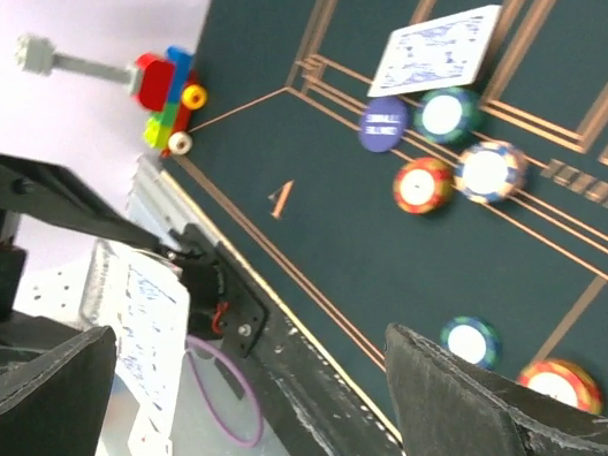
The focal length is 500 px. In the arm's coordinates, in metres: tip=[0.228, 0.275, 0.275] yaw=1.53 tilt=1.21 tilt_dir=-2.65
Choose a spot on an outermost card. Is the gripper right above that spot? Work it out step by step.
Outermost card: at (437, 47)
Spot straight below the gripper: (588, 346)
Error right in the picture ≈ -0.074 m
Error up in the picture ≈ 0.220 m
Picture right, in the arm's axes = (cos(yaw), sin(yaw)) = (cos(1.53), sin(1.53)) = (0.041, 0.999)
Picture up, in the arm's axes = (-sin(yaw), cos(yaw)) = (-0.999, 0.041)
Move = error right * picture right + error up * picture up = -0.074 * (0.041, 0.999) + 0.220 * (-0.999, 0.041) = (-0.223, -0.065) m
Goal = tip + move = (0.228, 0.275) + (-0.223, -0.065) = (0.005, 0.210) m
Length of the move = sqrt((-0.223)^2 + (-0.065)^2) = 0.232 m
Lined up (within 0.02 m)? 0.232 >= 0.02, so no
